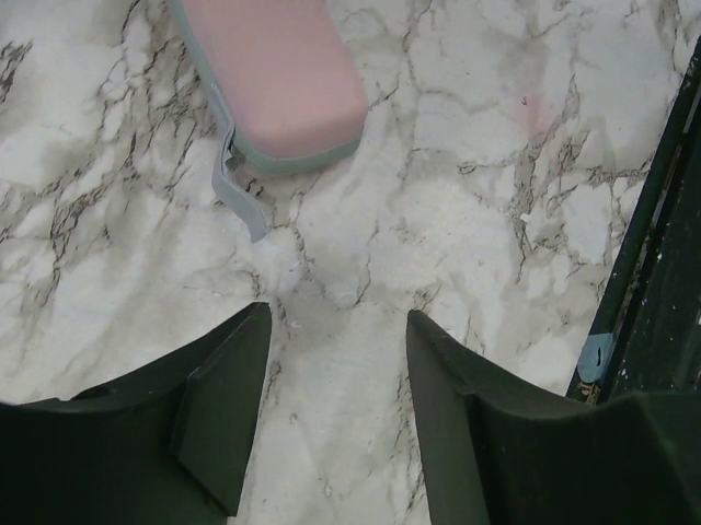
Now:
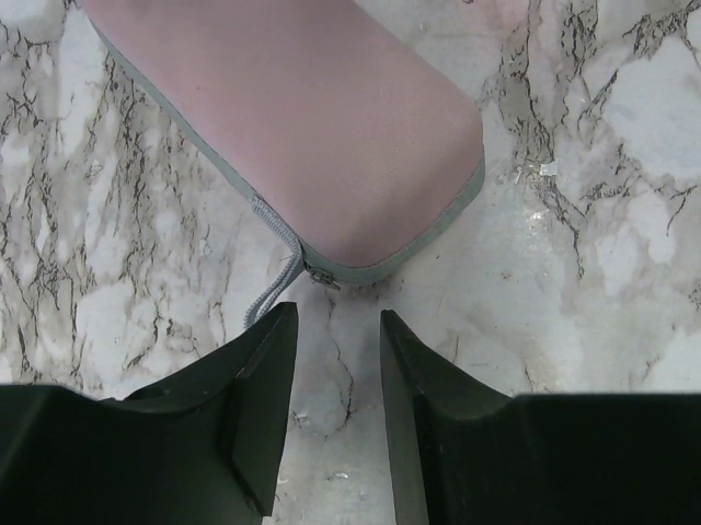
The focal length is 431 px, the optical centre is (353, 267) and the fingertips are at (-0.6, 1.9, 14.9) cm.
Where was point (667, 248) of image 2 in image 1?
[561, 288]
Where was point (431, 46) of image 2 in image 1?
[495, 115]
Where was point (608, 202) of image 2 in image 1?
[545, 250]
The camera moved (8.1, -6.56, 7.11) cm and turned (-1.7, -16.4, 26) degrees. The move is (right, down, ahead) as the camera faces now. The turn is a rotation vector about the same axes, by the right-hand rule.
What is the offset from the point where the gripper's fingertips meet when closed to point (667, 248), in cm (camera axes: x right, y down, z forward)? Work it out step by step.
In image 1: (561, 288)
Lens distortion: small
With the camera's turn undone = (561, 288) rotated by (1.7, 16.4, -26) degrees = (721, 134)
Shift in y = 134 - 248 = -114 px
Pixels from centre = 134 - 267 = -133 px
Depth = (focal length · move down - pixels from centre · move ahead) / shift = (431 · (-6.56) - (-133) · 7.11) / (-114) = (-2827.36 - (-945.63)) / (-114) = -1881.73 / (-114) = 16.5 cm
Right of the camera ≈ 12.2 cm
Down from the camera ≈ -0.7 cm
From the fingertips = (right, down, depth) - fingertips = (12.2, -0.7, 16.5) - (-0.6, 1.9, 14.9) = (12.8, -2.6, 1.6) cm
Between the fingers? no
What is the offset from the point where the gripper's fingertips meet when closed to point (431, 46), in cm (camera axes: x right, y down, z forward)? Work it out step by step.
In image 1: (495, 115)
Lens distortion: small
With the camera's turn undone = (495, 115) rotated by (1.7, 16.4, -26) degrees = (547, -2)
Shift in x = 547 - 431 = 116 px
Pixels from centre = 547 - 353 = 194 px
Depth = (focal length · move right - pixels from centre · move ahead) / shift = (431 · 8.1 - 194 · 7.11) / 116 = (3491.1 - 1379.34) / 116 = 2111.76 / 116 = 18.2 cm
Right of the camera ≈ 3.3 cm
Down from the camera ≈ -9.5 cm
From the fingertips = (right, down, depth) - fingertips = (3.3, -9.5, 18.2) - (-0.6, 1.9, 14.9) = (3.9, -11.4, 3.3) cm
Between the fingers? no
